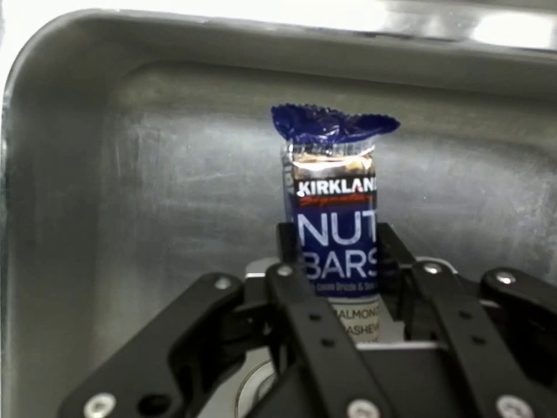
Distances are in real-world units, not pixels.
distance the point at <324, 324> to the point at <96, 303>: 29 cm.
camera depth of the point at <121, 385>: 8 cm.
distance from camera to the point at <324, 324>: 9 cm.
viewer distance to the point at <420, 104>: 30 cm.
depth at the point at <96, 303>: 33 cm.
